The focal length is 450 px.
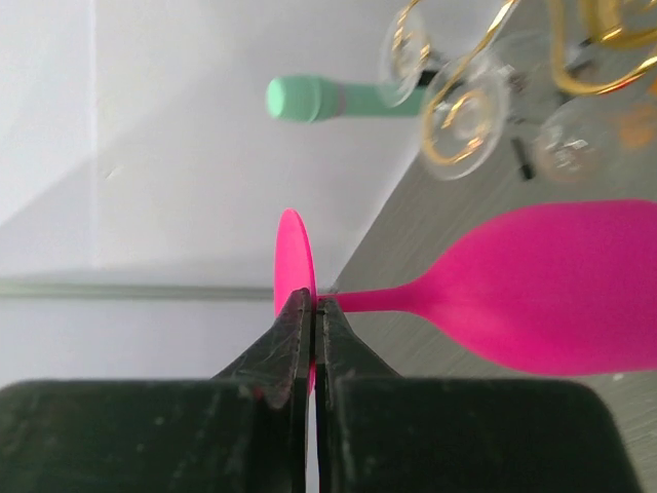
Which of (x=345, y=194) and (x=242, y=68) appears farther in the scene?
(x=345, y=194)

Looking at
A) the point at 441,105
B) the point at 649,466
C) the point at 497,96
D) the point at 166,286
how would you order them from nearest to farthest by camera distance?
the point at 497,96 → the point at 441,105 → the point at 649,466 → the point at 166,286

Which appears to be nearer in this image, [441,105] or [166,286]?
[441,105]

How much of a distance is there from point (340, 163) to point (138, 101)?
38.8cm

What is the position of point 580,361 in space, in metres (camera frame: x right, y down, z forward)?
(0.101, 0.046, 0.177)

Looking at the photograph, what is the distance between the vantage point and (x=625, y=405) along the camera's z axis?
1.602 feet

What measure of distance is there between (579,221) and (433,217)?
65.2 centimetres

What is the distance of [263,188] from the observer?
909mm

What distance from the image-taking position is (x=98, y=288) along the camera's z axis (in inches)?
40.05

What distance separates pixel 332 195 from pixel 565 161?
0.706 m

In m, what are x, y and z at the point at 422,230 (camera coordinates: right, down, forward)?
(0.178, -0.030, 0.848)

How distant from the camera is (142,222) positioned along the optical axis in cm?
90.7

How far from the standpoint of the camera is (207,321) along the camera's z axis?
1.081 meters

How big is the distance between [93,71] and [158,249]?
1.411 feet

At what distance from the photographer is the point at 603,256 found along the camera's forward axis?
167mm

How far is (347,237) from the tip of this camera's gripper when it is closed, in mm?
953

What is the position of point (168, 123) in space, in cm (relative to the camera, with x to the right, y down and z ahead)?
(-26.9, -20.6, 74.2)

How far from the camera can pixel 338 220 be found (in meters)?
1.041

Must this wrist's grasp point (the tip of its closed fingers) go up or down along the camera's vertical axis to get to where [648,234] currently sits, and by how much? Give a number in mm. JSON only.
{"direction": "up", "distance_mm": 22}

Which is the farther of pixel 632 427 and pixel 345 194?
pixel 345 194

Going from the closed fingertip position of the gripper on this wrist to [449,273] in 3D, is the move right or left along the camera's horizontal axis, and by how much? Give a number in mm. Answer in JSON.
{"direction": "right", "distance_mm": 52}

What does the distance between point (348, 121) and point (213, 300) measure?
57.8cm

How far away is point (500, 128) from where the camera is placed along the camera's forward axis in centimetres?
21.3

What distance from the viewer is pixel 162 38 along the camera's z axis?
2.061 feet

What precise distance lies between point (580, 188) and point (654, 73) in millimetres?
141

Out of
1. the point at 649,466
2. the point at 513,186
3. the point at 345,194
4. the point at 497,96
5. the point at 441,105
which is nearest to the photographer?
the point at 497,96

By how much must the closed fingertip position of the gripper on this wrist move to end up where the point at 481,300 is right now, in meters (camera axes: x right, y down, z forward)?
(0.063, 0.003, 0.020)
